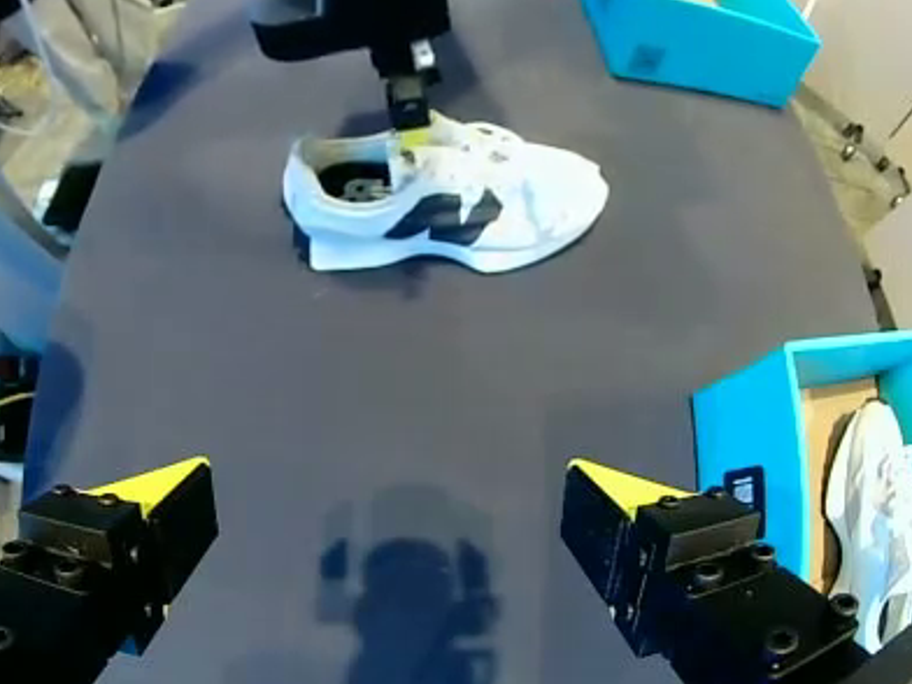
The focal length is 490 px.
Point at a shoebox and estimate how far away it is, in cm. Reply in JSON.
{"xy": [687, 10], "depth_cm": 42.6}
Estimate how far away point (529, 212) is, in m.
0.403
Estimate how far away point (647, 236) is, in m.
0.448
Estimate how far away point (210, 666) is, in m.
0.302
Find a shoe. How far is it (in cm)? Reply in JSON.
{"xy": [489, 201], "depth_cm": 39.2}
